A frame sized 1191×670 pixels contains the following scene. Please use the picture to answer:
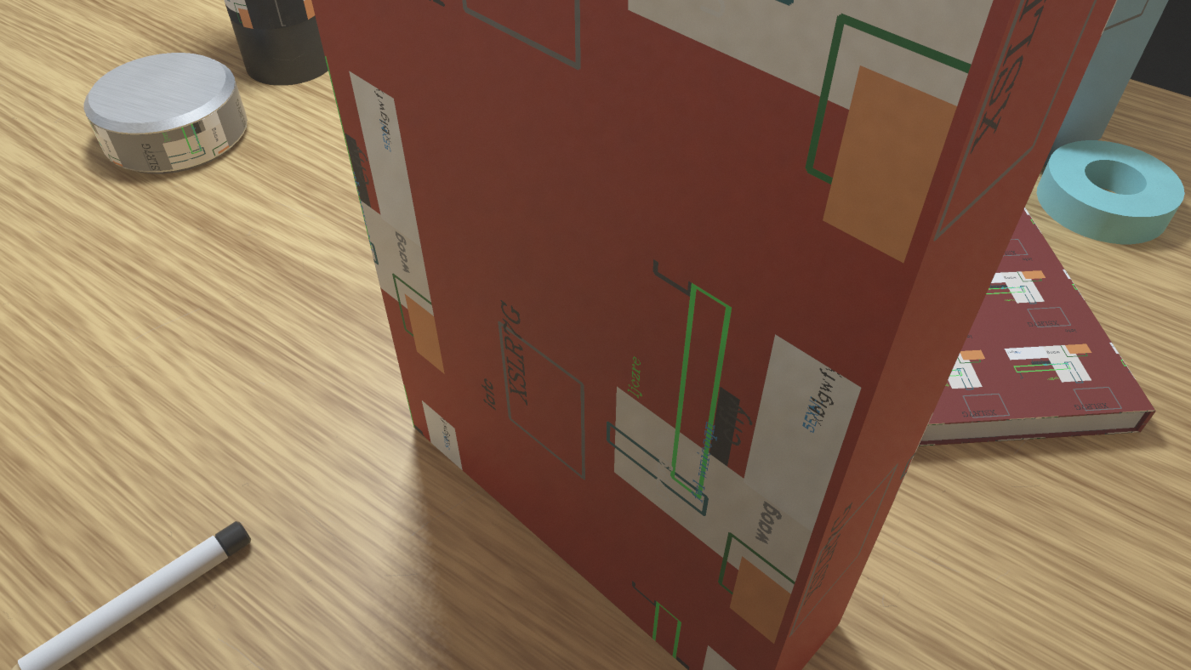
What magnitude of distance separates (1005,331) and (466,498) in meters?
0.260

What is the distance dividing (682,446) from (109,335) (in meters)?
0.329

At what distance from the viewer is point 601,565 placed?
33.0cm

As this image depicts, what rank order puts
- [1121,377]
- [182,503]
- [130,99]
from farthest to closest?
1. [130,99]
2. [1121,377]
3. [182,503]

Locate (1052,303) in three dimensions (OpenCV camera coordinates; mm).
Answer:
(221, -15, 433)

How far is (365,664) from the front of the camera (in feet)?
1.073

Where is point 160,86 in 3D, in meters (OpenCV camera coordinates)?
(-0.257, -0.147, 0.529)

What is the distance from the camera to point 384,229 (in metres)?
0.305

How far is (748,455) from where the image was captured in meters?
0.222

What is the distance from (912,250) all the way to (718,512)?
0.116 m

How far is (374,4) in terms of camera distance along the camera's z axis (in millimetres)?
232

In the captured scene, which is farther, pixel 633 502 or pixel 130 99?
pixel 130 99

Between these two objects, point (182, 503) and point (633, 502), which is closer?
point (633, 502)

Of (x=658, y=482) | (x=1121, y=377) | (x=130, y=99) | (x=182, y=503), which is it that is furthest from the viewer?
(x=130, y=99)

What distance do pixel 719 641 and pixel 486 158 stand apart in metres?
0.172

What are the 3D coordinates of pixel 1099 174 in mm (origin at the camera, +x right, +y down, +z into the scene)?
(290, -92, 516)

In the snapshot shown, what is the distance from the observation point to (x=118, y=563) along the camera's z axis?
35.5cm

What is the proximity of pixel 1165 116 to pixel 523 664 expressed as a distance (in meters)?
0.528

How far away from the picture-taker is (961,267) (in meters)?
0.177

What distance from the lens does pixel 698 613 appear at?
0.960 feet

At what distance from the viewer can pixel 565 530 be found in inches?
13.24

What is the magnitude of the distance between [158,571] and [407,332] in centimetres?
13.1
